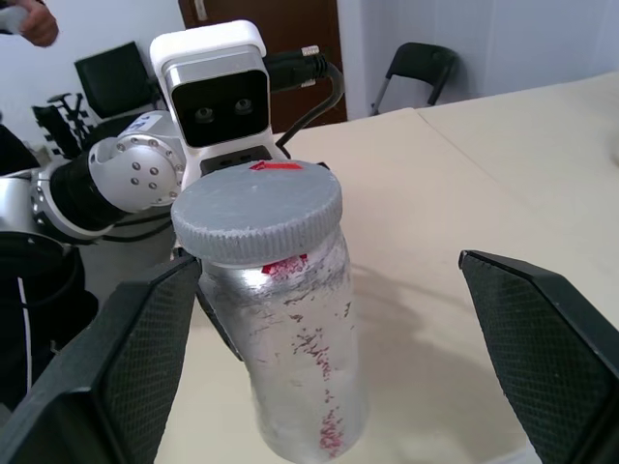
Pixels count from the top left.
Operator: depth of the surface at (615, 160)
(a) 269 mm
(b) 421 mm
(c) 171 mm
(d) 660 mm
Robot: b
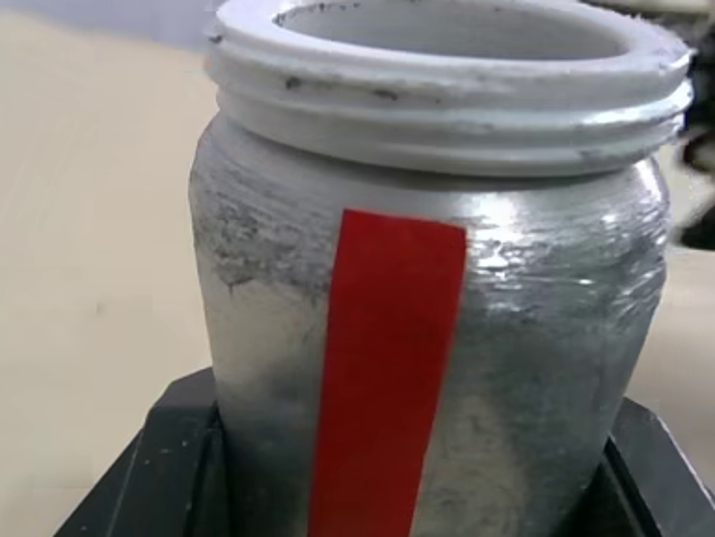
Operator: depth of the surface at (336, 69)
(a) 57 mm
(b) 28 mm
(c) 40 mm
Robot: a
